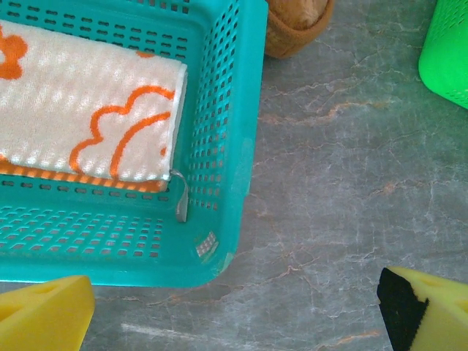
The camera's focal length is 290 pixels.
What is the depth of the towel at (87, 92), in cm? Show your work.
Actual span ≈ 12.6 cm
Edges: (77, 180), (94, 42)
Apparent span = sqrt((94 - 77)^2 + (180 - 42)^2) = 139 px
Distance from the camera = focal length * actual span / apparent span = 290 * 12.6 / 139 = 26.3 cm
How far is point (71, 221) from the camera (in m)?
0.233
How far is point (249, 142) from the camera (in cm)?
19.6
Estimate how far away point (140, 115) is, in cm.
26.0
